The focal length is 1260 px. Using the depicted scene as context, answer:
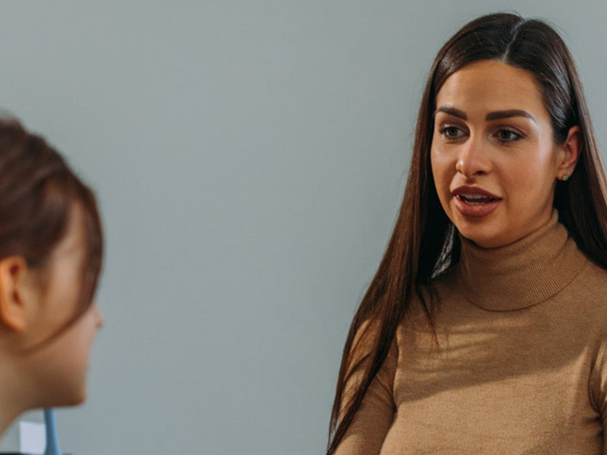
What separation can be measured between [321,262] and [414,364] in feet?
5.70

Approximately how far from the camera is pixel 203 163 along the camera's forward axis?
3219 mm

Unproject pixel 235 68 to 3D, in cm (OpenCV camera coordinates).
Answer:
(-17, -40, 329)

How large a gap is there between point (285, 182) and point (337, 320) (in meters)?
0.39

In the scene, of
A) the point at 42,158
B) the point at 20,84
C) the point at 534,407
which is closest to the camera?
the point at 42,158

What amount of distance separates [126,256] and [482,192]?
5.59ft

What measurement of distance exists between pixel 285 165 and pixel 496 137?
5.93 feet

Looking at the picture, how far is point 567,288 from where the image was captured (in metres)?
1.53

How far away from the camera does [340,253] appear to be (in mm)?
3365

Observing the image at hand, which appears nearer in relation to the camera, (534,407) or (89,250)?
(89,250)

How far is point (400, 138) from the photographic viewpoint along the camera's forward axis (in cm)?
346

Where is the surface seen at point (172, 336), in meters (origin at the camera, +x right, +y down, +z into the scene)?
(-0.31, 0.26, 3.12)

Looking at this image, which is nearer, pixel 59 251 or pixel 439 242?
pixel 59 251

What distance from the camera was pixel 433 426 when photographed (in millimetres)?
1521

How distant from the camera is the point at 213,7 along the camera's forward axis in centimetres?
328

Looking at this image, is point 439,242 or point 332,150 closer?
point 439,242

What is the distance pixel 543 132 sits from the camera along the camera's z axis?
1.54m

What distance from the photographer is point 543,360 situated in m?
1.49

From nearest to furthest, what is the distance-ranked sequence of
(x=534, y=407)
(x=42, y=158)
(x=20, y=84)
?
1. (x=42, y=158)
2. (x=534, y=407)
3. (x=20, y=84)

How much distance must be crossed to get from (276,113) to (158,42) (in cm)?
35

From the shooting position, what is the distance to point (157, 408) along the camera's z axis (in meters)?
3.07

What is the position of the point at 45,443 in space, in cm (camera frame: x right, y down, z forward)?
(-42, 36, 218)

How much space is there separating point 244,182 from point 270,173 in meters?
0.08
